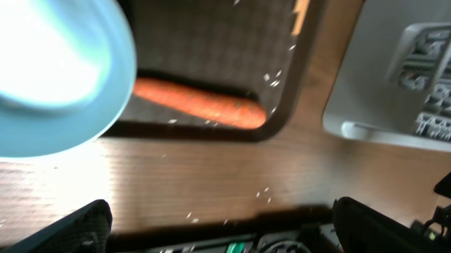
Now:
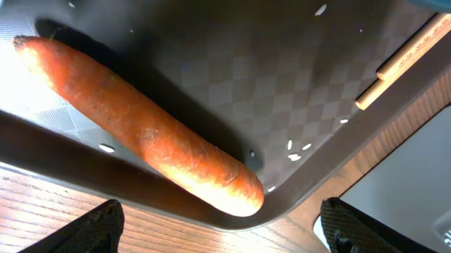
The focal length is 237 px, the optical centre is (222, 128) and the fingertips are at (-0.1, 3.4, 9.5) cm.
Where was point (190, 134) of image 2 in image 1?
[207, 93]
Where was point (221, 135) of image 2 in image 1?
[225, 88]
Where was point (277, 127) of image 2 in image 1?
[253, 71]
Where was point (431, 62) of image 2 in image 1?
out of view
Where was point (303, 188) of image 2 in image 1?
[291, 99]
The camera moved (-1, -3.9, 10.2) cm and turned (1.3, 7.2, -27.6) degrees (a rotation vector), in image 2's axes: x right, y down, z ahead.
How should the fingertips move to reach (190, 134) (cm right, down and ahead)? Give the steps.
In image 1: (207, 93)
Lens distortion: small
Corrected for the turn = (207, 93) rotated by (-1.3, -7.2, 27.6) degrees = (195, 88)
Disparity in y = 88 - 134 = -46 px
Pixels from centre = 88 - 128 = -40 px
Depth = (focal length · move down - pixels from centre · move ahead) / disparity = (237 · (-3.9) - (-40) · 10.2) / (-46) = (-924.3 - (-408)) / (-46) = -516.3 / (-46) = 11.2 cm
Right of the camera = (x - centre x) · depth / focal length = (190 - 222) · 11.2 / 237 = -1.5 cm
Down from the camera = (y - centre y) · depth / focal length = (134 - 128) · 11.2 / 237 = 0.3 cm
From the fingertips = (right, down, depth) - fingertips = (-1.5, 0.3, 11.2) - (-0.1, 3.4, 9.5) = (-1.4, -3.1, 1.7) cm
Would closing now pinch that exact spot? no
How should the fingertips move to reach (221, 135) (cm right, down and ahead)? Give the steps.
In image 1: (225, 88)
Lens distortion: small
Corrected for the turn = (225, 88) rotated by (-1.3, -7.2, 27.6) degrees = (213, 92)
Disparity in y = 92 - 135 = -43 px
Pixels from centre = 92 - 128 = -36 px
Depth = (focal length · move down - pixels from centre · move ahead) / disparity = (237 · (-3.9) - (-36) · 10.2) / (-43) = (-924.3 - (-367.2)) / (-43) = -557.1 / (-43) = 13.0 cm
Right of the camera = (x - centre x) · depth / focal length = (221 - 222) · 13.0 / 237 = -0.1 cm
Down from the camera = (y - centre y) · depth / focal length = (135 - 128) · 13.0 / 237 = 0.4 cm
From the fingertips = (right, down, depth) - fingertips = (-0.1, 0.4, 13.0) - (-0.1, 3.4, 9.5) = (0.0, -3.0, 3.5) cm
Would closing now pinch that exact spot? no
